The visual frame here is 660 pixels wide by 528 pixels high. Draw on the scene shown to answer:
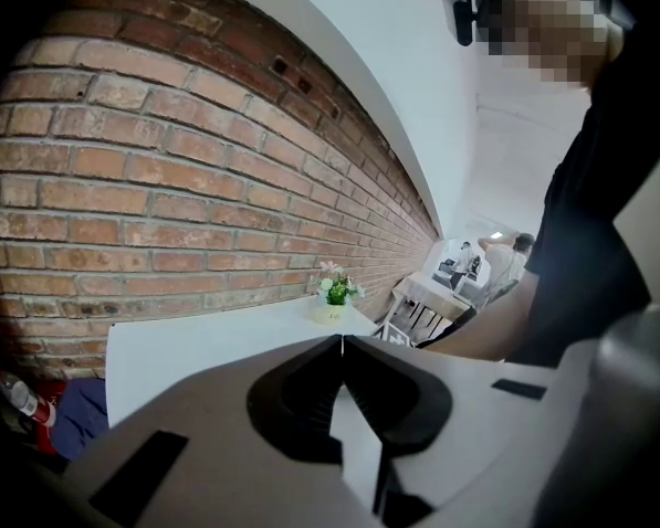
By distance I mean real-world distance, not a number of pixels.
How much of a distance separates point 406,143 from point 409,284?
1.581 meters

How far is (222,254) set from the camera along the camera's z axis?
14.61 inches

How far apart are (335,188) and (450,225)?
2939 mm

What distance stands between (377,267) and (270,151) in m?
0.990

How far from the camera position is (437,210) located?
115.3 cm

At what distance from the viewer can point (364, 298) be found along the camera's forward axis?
126.7 cm

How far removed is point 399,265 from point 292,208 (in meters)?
1.400

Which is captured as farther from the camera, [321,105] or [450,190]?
[450,190]

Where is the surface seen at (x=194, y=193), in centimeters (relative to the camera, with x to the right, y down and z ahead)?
(-27.2, -13.6, 26.6)

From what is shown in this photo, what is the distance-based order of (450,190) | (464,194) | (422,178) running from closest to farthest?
(422,178) → (450,190) → (464,194)

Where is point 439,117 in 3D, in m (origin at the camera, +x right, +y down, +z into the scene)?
(0.490, -0.657, 0.509)

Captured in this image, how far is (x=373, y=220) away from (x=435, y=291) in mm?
1381

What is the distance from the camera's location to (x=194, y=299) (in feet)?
1.184

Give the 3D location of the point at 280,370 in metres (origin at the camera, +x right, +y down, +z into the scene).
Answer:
(-0.023, 0.050, 0.070)

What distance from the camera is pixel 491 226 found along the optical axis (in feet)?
8.969

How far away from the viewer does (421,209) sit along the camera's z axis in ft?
4.299

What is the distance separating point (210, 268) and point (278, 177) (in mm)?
280

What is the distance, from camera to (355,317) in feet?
2.242

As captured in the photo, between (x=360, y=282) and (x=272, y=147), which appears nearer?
(x=272, y=147)

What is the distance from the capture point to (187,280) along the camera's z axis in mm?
329

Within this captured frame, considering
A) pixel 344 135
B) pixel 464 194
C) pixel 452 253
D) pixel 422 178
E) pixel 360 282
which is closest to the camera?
pixel 344 135

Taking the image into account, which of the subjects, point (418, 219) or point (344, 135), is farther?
point (418, 219)

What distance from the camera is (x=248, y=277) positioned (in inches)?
17.90
